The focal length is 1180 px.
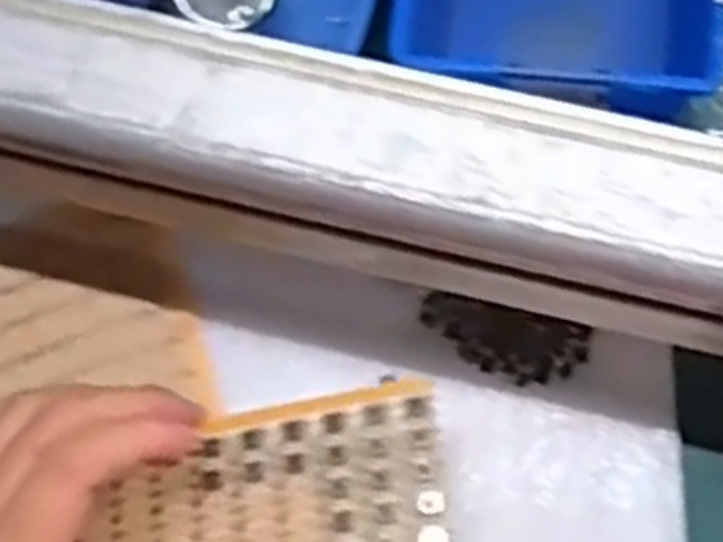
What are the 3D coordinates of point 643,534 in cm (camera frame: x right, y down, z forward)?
(9.7, 9.1, 39.9)

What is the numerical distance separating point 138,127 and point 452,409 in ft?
0.494

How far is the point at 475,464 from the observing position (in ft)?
1.370

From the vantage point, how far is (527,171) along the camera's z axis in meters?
0.333

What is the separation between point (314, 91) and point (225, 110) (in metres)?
0.027

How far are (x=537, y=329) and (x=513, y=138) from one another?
10.4 centimetres

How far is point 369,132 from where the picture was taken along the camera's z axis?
13.59 inches

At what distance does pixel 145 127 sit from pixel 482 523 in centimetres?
17.5

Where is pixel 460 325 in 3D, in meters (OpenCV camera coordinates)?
(0.037, 0.020, 0.431)

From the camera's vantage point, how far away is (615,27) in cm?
48.2

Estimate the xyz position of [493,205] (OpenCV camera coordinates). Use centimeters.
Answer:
(3.8, -1.8, 33.0)

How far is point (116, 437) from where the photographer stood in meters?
0.358

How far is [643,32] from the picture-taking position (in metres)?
0.479

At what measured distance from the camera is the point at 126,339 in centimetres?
44.7

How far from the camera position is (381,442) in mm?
382

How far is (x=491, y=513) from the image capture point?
0.408 metres

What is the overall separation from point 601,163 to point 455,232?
0.046m

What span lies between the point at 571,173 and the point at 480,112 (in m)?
0.034
